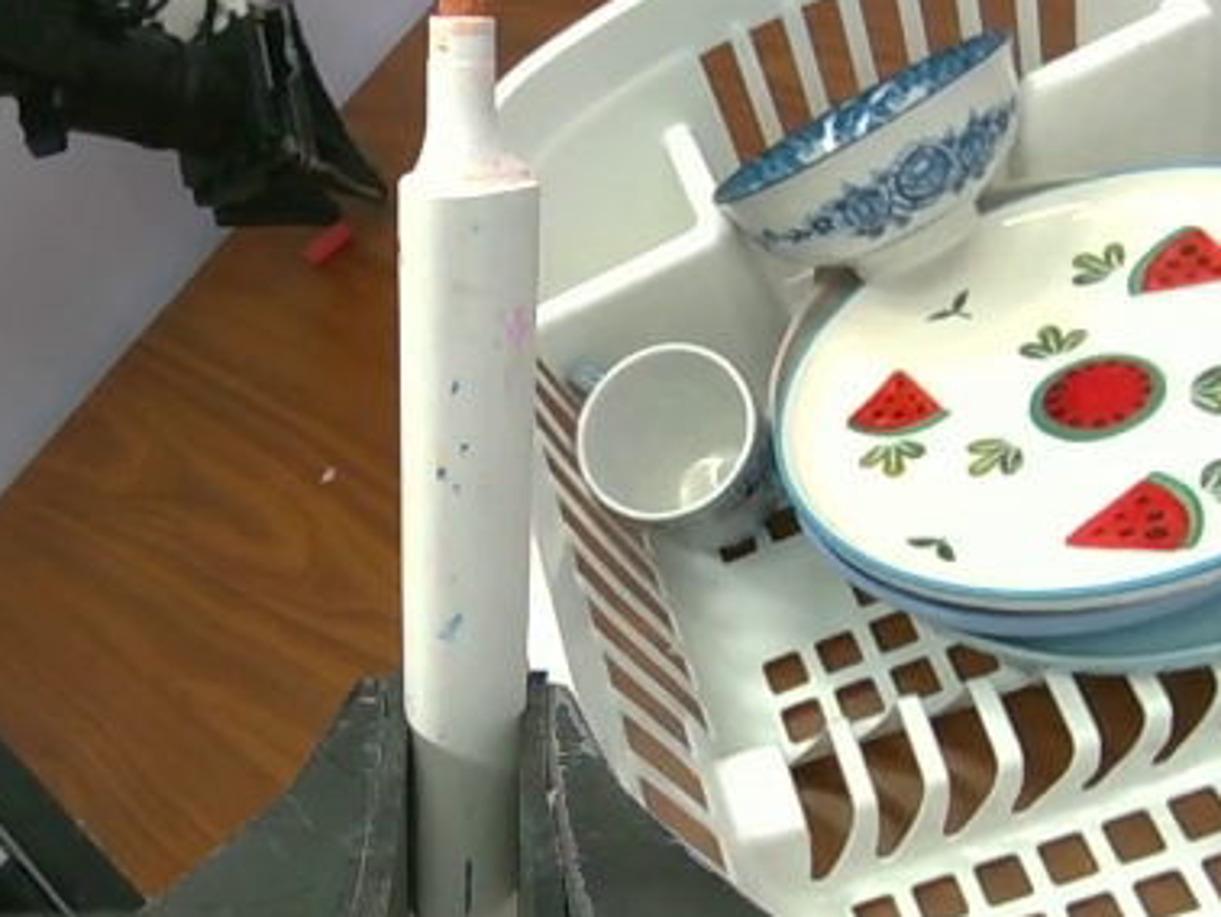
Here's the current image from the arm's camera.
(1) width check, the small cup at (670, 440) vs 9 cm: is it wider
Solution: No
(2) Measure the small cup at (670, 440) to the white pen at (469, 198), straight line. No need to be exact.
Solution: Estimated: 39 cm.
